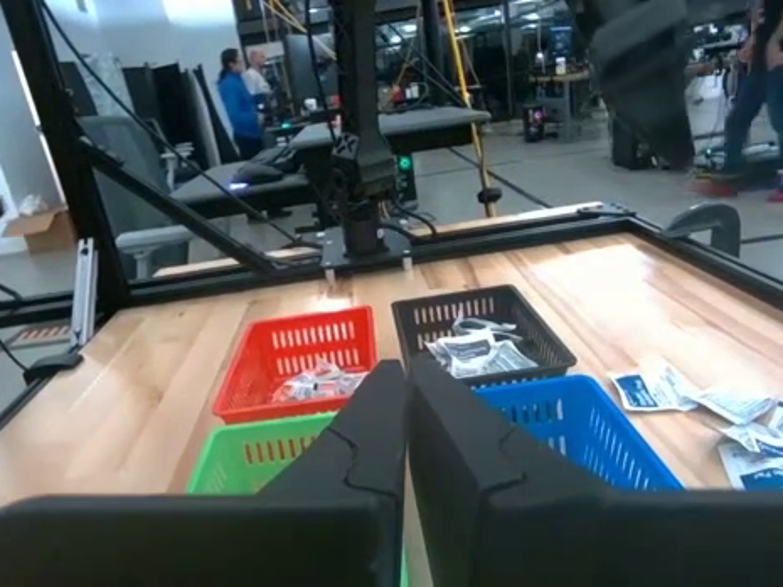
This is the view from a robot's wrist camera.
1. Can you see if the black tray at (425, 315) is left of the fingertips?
no
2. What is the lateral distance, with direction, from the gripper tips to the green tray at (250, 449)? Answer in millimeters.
left 77
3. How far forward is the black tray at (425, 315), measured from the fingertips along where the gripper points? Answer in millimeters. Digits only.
354
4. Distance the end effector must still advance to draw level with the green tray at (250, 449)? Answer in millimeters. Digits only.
186
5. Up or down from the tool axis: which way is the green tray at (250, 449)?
down
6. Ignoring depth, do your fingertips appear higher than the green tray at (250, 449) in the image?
yes
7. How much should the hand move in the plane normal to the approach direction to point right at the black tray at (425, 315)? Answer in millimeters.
right 50; down 140
